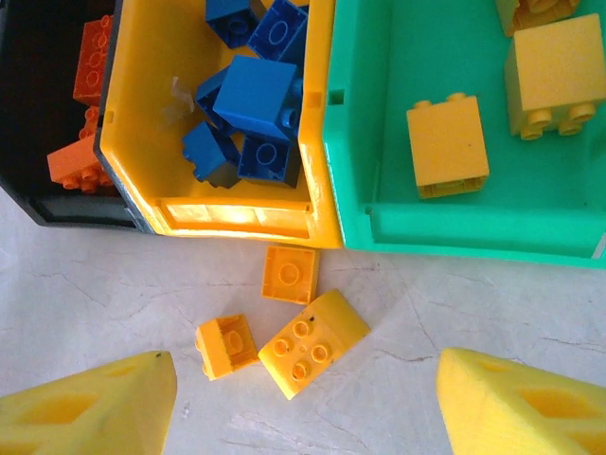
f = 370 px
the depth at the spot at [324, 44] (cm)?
About 15.2 centimeters
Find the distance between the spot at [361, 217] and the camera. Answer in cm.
About 16.8 centimeters
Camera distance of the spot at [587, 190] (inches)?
About 6.9 inches
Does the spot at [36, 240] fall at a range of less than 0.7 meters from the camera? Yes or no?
Yes
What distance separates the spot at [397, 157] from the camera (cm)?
About 21.0 centimeters
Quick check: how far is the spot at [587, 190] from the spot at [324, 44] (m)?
About 0.140 meters
